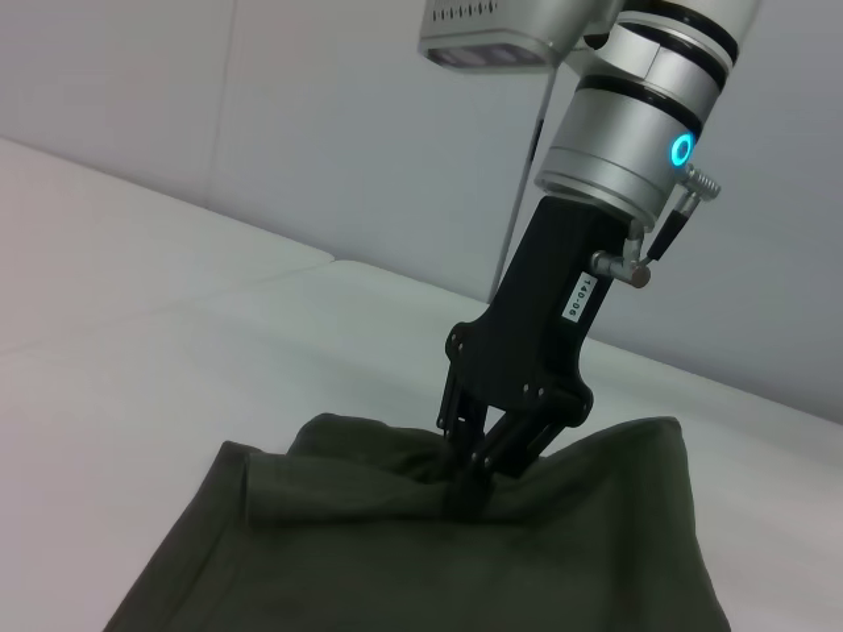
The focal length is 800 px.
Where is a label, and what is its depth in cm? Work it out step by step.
Location: (577, 302)
Edge pixels: (569, 320), (590, 275)
Size in the image = √((590 − 569)² + (320 − 275)²) = 50 px
True size ≈ 2.2 cm
Distance = focal length × true size ÷ size in the image = 800 × 2.2 ÷ 50 = 35.2 cm
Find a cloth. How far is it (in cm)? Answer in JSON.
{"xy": [326, 536], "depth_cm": 38.4}
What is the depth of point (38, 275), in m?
0.617
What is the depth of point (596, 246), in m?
0.346
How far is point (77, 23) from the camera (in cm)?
90.2
